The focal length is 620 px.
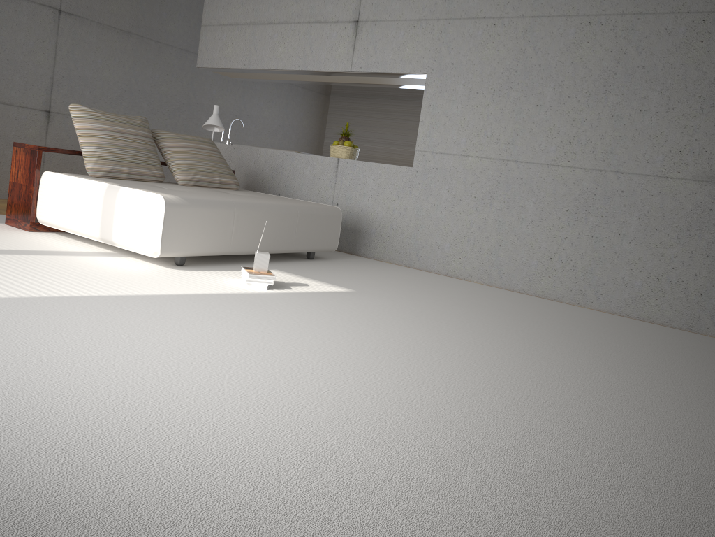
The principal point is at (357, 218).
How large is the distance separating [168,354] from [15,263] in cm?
190

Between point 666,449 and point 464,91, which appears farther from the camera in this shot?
point 464,91

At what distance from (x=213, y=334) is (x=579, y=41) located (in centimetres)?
418

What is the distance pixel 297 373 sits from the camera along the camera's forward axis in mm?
2539

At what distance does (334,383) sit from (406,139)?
886 cm

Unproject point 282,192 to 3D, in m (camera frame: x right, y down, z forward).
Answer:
(-0.88, -0.31, 7.26)

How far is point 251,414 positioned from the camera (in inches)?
81.0

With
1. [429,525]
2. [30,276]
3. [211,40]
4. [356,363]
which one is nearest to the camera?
[429,525]

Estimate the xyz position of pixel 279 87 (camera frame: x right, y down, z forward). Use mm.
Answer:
(-1362, -2306, 10798)

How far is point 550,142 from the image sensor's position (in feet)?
18.1

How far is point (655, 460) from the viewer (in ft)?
7.10

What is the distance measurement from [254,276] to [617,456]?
101 inches

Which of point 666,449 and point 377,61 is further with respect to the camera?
point 377,61

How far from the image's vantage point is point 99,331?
2720 millimetres

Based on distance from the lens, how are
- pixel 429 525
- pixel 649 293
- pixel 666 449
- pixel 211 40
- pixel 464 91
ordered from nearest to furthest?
pixel 429 525 < pixel 666 449 < pixel 649 293 < pixel 464 91 < pixel 211 40

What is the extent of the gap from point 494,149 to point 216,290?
3105 mm

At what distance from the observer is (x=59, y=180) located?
495 centimetres

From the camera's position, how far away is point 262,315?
3427 millimetres

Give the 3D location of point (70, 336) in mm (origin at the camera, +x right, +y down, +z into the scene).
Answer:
(-1209, 494, 2596)

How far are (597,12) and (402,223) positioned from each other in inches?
104

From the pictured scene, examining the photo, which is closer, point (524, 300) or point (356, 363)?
point (356, 363)

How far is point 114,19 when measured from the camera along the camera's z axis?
317 inches

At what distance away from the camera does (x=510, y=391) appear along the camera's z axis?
8.86 ft
